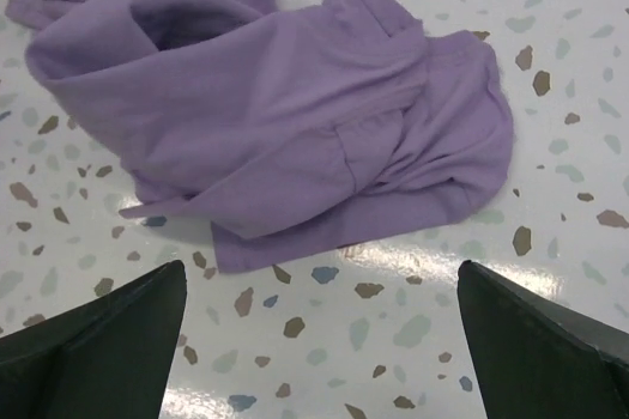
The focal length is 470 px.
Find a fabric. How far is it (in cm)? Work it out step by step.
Location: (313, 129)
Opposite edges: (61, 105), (510, 122)
Apparent span = √((510 − 61)² + (122 − 105)²) = 449 px
Real span ≈ 28.3 cm
Distance = focal length × real span ÷ apparent span = 470 × 28.3 ÷ 449 = 29.6 cm
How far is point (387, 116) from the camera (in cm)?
31.5
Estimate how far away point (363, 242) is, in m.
0.331
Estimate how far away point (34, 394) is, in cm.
7.3
